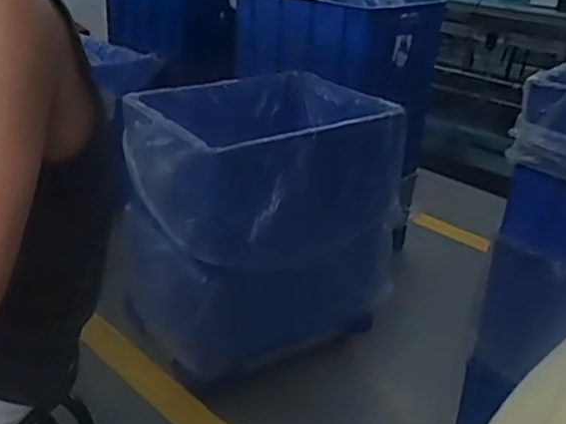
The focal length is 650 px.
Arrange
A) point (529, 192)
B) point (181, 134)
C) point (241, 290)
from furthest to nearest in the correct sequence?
point (241, 290)
point (181, 134)
point (529, 192)

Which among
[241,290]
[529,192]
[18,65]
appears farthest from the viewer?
[241,290]

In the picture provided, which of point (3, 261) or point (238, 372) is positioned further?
point (238, 372)

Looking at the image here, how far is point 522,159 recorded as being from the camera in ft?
3.629

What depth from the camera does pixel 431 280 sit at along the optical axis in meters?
2.103

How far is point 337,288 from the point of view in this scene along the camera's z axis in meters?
1.576

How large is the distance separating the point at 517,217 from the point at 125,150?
0.822 metres

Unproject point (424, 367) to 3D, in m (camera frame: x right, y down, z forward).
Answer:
(0.341, 0.376, 1.589)

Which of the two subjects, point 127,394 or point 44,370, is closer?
point 44,370

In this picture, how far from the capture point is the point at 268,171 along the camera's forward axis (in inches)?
49.92

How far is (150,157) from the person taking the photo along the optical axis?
4.391 feet

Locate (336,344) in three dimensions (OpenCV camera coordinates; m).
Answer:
(0.131, 0.326, 1.605)

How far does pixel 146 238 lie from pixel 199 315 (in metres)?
0.226

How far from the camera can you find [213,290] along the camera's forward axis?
147.4cm

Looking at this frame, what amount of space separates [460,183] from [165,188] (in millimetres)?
1782

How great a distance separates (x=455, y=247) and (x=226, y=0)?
1.121 meters

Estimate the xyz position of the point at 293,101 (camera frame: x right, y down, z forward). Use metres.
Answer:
(0.026, -0.270, 1.587)

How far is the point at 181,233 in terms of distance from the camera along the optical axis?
1298 millimetres

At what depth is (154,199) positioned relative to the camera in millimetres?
1369

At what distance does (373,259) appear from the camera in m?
1.636

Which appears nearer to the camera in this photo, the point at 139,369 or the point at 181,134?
the point at 181,134

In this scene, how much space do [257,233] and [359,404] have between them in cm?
54.9

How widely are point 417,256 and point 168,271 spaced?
970 millimetres
